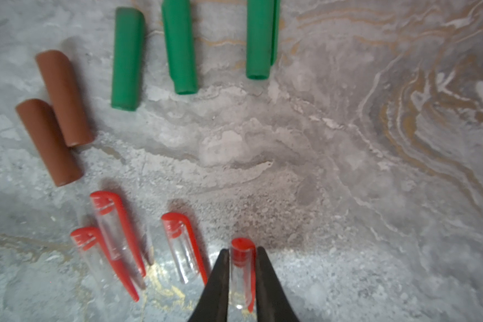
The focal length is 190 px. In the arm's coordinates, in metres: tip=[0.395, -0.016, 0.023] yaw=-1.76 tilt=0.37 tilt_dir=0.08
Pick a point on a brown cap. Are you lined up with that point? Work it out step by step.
Brown cap: at (35, 111)
Where the gripper would land: (240, 250)
Gap right in the picture ≈ -0.102 m
Gap up in the picture ≈ 0.069 m
Picture right, in the arm's axes = (cos(yaw), sin(yaw)) = (cos(-1.76), sin(-1.76)) = (-0.188, -0.982)
Picture up, in the arm's axes = (-sin(yaw), cos(yaw)) = (0.982, -0.188)
Move = gap right × picture right + gap up × picture up = -0.102 × (-0.188, -0.982) + 0.069 × (0.982, -0.188) = (0.087, 0.087) m
Goal = tip + move = (0.395, -0.016) + (0.087, 0.087) = (0.482, 0.071) m
Distance to move = √(0.087² + 0.087²) = 0.123 m
Lined up (within 0.02 m)? 0.123 ≥ 0.02, so no
